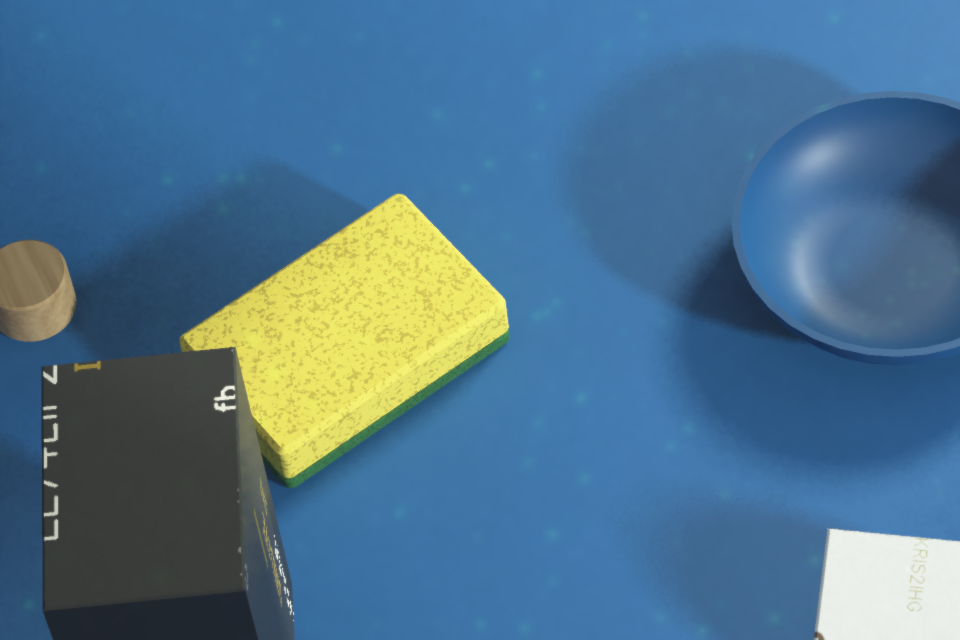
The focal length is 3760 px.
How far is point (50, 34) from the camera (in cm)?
148.2
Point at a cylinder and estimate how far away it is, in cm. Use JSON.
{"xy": [34, 291], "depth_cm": 138.6}
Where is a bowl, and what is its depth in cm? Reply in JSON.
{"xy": [859, 227], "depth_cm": 139.6}
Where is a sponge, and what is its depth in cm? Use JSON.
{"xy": [354, 336], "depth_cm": 136.0}
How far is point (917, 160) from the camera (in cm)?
140.4
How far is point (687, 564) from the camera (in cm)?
132.7
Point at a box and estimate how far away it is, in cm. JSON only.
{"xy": [158, 504], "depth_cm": 117.5}
